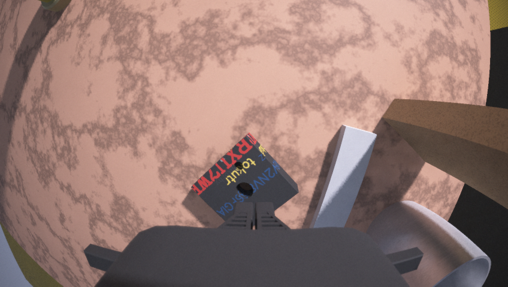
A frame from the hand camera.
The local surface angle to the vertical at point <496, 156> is 0 deg.
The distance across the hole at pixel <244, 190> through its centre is 14mm.
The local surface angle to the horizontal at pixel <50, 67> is 0 deg.
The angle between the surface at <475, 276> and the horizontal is 90 deg.
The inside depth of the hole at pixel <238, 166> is 6mm.
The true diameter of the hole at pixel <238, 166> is 7mm.
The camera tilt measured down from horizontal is 76 deg.
